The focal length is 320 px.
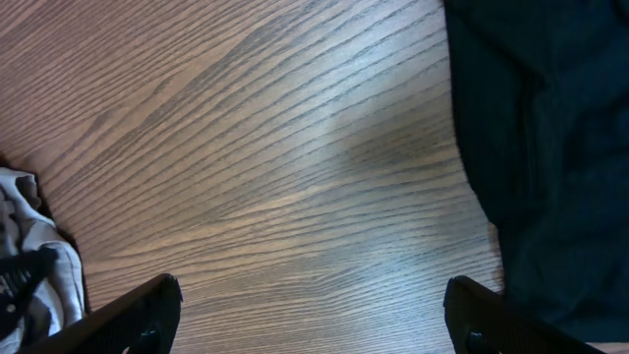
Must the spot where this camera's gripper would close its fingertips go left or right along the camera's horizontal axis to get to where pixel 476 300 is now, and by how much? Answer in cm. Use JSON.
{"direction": "right", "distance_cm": 4.0}

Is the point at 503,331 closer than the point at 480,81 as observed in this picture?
Yes

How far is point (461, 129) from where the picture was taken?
0.665 feet

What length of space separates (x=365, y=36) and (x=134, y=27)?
0.577ft

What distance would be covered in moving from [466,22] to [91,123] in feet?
0.98

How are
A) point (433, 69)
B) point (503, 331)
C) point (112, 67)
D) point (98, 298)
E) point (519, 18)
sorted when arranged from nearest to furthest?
point (503, 331)
point (519, 18)
point (433, 69)
point (112, 67)
point (98, 298)

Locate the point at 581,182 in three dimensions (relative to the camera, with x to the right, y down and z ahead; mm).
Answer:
(157, 4, 184)

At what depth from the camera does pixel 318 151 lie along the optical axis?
9.27 inches

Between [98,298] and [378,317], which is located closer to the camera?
[378,317]

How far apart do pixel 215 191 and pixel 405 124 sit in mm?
159

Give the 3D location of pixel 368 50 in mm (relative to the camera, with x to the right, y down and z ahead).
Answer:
(37, -82, 209)

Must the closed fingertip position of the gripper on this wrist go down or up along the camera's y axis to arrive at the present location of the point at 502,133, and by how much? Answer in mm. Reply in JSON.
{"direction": "up", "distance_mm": 60}

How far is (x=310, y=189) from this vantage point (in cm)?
24.5

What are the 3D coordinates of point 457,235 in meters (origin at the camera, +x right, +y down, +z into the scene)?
(0.105, 0.043, 0.229)

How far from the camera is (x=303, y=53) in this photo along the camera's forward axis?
21.8 centimetres

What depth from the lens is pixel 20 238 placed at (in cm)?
31.0

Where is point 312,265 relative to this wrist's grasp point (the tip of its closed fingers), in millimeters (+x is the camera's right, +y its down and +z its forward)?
(0, 40, 170)

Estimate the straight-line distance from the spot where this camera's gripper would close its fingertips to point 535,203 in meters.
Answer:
0.15

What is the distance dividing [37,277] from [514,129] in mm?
410

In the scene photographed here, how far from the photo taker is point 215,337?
0.31 meters

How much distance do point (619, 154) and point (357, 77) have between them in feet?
0.51

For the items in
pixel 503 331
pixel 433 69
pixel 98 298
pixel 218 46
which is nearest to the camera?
pixel 503 331

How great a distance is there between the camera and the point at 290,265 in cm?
26.9

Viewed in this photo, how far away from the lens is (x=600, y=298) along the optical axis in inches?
7.83

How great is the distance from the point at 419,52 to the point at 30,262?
1.235 feet

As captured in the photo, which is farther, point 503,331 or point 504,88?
point 504,88

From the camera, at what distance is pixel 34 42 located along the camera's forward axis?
0.27 meters
